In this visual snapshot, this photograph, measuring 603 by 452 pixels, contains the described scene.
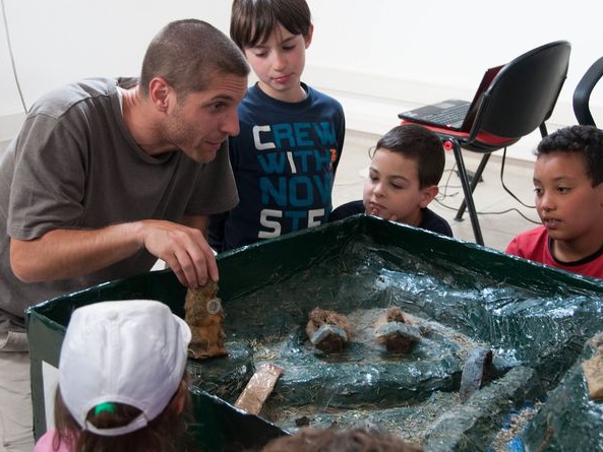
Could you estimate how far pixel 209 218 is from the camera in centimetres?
227

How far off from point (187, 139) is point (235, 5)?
645 mm

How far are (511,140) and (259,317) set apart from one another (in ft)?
6.28

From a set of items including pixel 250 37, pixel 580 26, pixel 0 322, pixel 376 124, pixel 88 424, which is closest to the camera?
pixel 88 424

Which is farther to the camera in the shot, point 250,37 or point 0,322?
point 250,37

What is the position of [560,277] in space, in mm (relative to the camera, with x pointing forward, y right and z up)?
(1790, 611, -122)

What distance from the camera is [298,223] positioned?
2227 mm

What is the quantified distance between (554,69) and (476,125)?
1.52 ft

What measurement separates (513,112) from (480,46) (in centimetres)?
207

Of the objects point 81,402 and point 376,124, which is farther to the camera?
point 376,124

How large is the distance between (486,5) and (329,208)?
326cm

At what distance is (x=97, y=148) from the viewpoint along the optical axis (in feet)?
5.57

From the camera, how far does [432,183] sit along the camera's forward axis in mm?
2320

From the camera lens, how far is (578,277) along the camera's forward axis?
1.75 metres

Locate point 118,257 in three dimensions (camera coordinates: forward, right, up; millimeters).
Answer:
(1612, -385, -66)

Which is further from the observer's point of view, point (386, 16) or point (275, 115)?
point (386, 16)

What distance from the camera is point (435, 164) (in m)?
2.32

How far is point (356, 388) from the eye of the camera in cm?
158

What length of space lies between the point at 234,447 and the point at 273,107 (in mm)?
1144

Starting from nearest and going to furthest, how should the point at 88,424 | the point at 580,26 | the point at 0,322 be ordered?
the point at 88,424
the point at 0,322
the point at 580,26

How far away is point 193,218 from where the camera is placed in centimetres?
205

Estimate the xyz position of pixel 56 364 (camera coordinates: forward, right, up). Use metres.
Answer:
(1.46, -0.46, -0.26)

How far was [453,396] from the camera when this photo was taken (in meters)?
1.61
